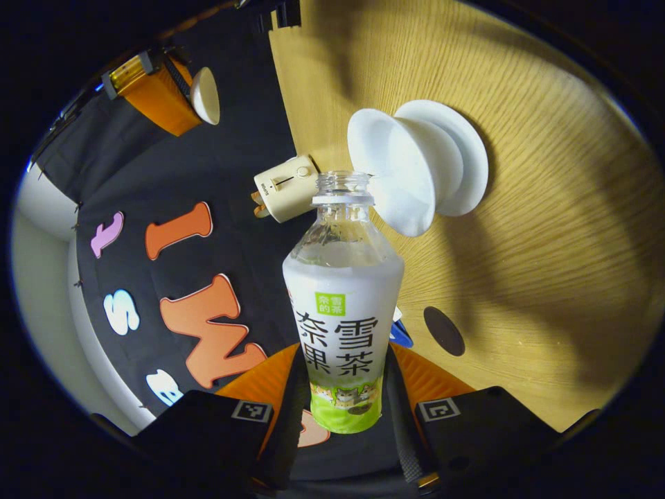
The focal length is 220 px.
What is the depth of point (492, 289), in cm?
14.1
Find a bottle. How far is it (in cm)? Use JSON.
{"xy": [343, 264], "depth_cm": 8.5}
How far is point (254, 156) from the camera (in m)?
0.601
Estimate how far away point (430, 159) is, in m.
0.081
